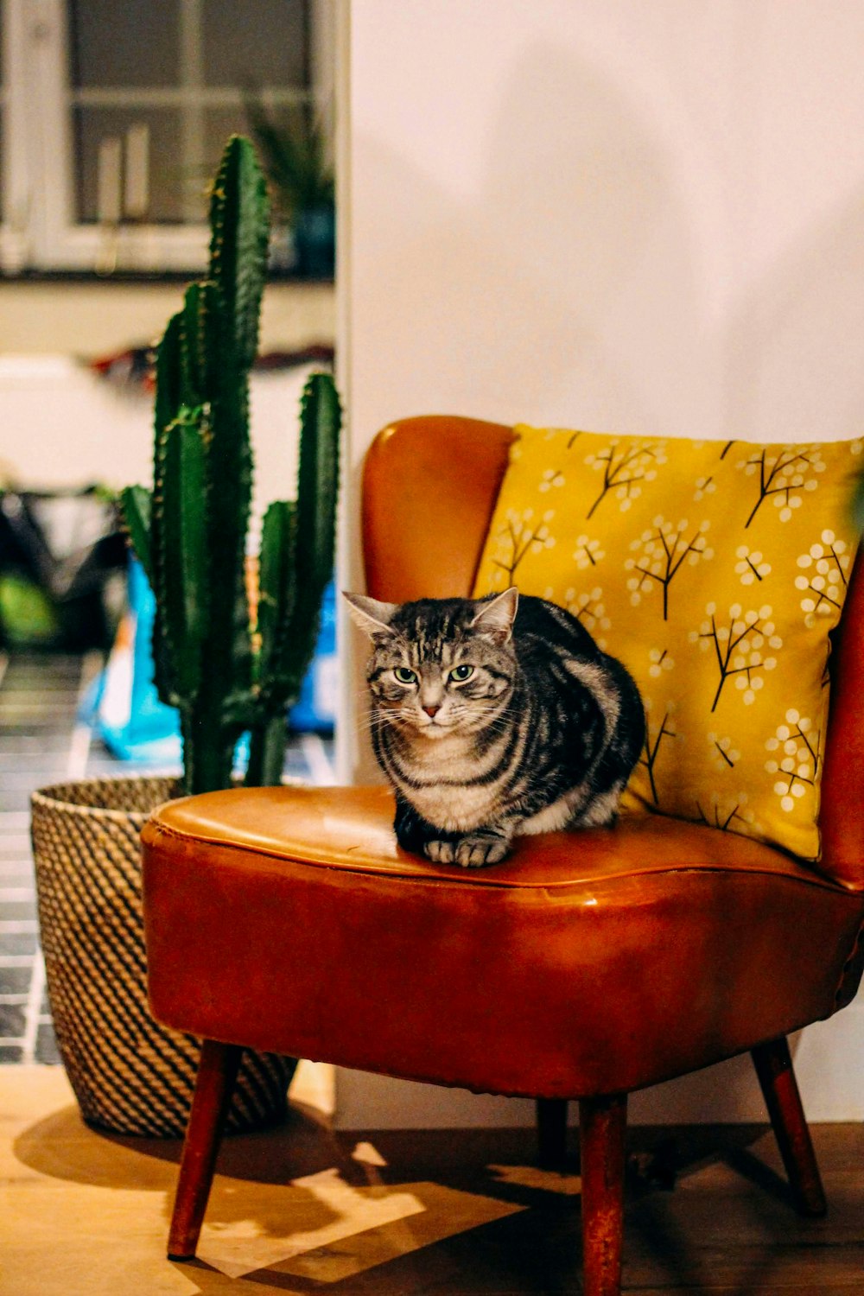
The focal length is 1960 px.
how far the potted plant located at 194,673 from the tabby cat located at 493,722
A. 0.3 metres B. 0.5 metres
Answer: B
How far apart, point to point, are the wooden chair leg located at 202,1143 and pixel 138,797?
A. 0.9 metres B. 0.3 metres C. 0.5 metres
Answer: C
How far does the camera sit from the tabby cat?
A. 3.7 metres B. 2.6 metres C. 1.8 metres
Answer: C
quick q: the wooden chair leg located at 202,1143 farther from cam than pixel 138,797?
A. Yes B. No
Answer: B
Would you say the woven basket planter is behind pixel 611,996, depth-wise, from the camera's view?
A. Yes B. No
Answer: A
